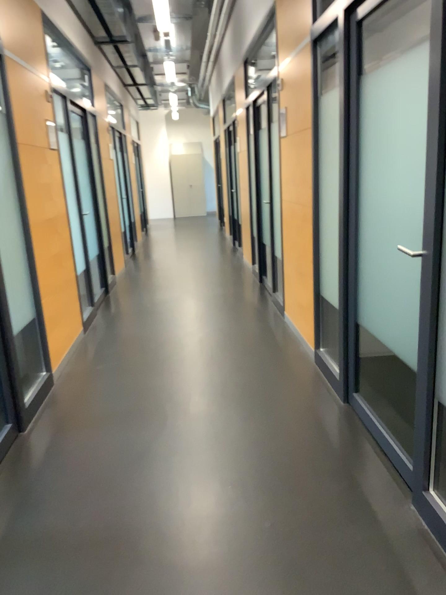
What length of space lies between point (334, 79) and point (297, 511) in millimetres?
2076

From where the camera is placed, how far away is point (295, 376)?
3301 millimetres

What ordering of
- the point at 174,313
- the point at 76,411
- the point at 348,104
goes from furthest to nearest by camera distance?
the point at 174,313 → the point at 76,411 → the point at 348,104

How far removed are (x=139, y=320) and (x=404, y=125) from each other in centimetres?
333

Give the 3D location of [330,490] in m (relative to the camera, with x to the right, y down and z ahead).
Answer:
(0.45, 0.83, 2.12)

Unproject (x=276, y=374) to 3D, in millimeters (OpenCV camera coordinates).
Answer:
(352, 526, 3355)

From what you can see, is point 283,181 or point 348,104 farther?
point 283,181

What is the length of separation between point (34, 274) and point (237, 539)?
6.73 feet

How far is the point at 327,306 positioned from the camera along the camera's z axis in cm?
326

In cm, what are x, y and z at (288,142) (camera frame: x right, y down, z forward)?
(46, -111, 360)

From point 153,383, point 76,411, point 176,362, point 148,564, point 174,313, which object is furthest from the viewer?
point 174,313

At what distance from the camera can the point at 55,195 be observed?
3779 millimetres

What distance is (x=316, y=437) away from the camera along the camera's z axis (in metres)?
2.55

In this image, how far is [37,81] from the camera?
3557mm

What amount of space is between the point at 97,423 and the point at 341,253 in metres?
1.67

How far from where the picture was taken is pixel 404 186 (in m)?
1.93

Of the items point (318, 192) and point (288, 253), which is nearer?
point (318, 192)

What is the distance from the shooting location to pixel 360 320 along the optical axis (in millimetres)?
2676

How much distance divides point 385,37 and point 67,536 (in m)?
3.38

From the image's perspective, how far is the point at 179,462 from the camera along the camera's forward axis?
2393mm

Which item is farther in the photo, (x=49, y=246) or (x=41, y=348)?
(x=49, y=246)

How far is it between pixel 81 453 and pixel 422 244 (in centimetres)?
188

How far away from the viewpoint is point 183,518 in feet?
6.59
